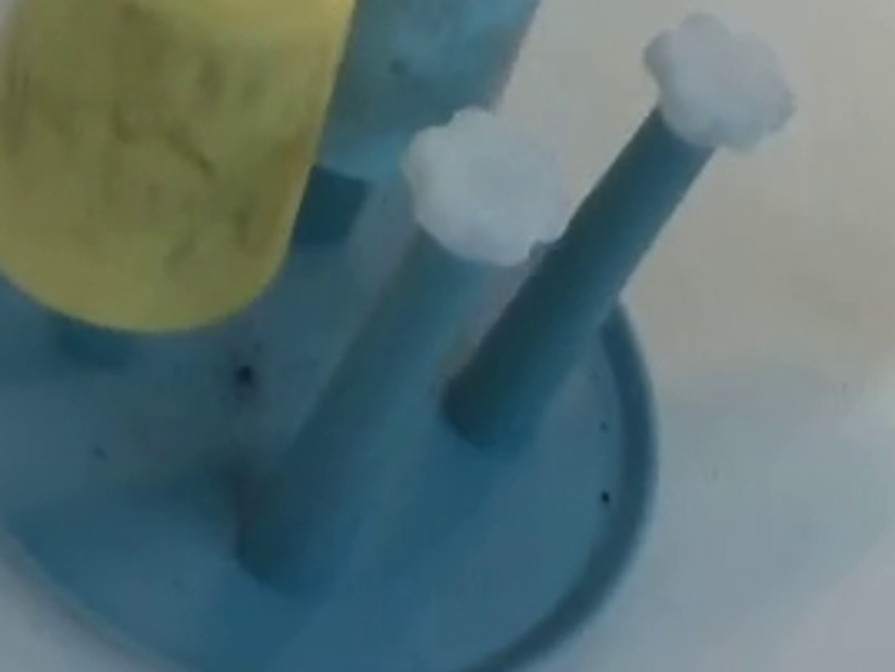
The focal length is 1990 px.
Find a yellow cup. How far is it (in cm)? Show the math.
Location: (138, 151)
Edges: (9, 18), (316, 137)
Size in pixels = sqrt((316 - 9)^2 + (137 - 18)^2) = 329 px
True size ≈ 6.5 cm
Depth = focal length * true size / size in pixels = 1990 * 6.5 / 329 = 39.3 cm
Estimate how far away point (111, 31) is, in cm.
37.0
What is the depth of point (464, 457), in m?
0.506
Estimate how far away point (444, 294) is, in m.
0.389
